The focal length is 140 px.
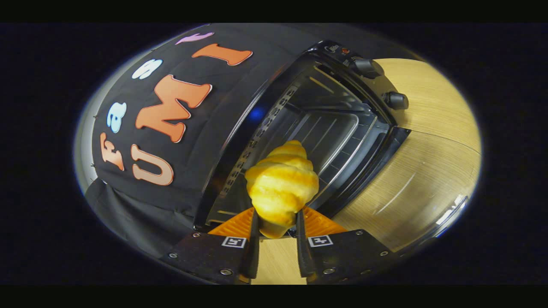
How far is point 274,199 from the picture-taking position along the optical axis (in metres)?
0.119

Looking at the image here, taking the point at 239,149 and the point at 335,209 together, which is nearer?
the point at 239,149

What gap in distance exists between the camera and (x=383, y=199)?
156 millimetres

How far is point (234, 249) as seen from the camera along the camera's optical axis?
64 mm

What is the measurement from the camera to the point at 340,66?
10.4cm

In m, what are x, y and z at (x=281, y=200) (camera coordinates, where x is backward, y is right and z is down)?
(-0.118, 0.003, 0.041)

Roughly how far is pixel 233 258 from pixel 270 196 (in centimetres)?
7.2

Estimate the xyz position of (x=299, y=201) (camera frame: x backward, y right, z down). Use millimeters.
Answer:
(-122, 20, 44)

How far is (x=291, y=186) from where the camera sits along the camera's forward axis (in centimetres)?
12.1

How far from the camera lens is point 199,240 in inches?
2.62

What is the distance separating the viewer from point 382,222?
0.138 meters

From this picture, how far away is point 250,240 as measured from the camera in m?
0.084

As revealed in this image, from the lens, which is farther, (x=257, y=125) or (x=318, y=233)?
(x=257, y=125)

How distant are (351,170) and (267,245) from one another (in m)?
0.350

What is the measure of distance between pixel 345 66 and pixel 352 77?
16 millimetres

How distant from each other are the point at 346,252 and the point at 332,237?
18 millimetres

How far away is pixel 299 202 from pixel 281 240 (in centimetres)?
27.4

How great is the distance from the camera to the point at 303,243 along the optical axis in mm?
76

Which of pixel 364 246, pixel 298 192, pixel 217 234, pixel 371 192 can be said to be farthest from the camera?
pixel 371 192

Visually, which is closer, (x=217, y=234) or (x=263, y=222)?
(x=217, y=234)

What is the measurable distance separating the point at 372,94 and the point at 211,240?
0.710 ft

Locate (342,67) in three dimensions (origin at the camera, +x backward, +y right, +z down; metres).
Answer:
(-0.104, 0.069, -0.111)

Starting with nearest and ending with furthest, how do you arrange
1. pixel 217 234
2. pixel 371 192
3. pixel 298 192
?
pixel 217 234 < pixel 298 192 < pixel 371 192
